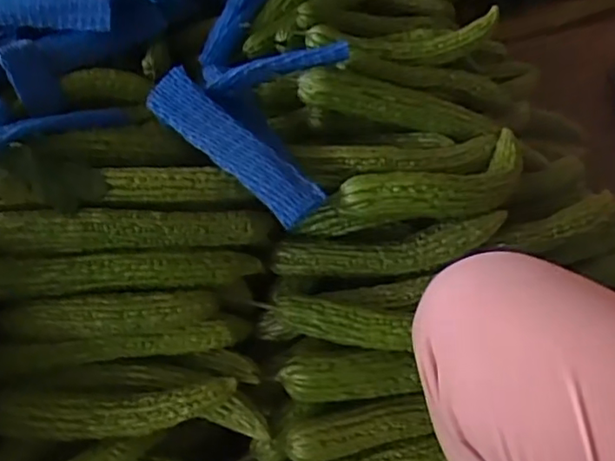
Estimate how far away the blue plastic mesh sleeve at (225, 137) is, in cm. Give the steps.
Edges: (158, 82), (308, 213)
Actual size: about 21.9 cm
Apparent size = sqrt((308 - 158)^2 + (213 - 82)^2) = 199 px
Focal length: about 600 px
Distance = focal length * actual size / apparent size = 600 * 21.9 / 199 = 66.0 cm
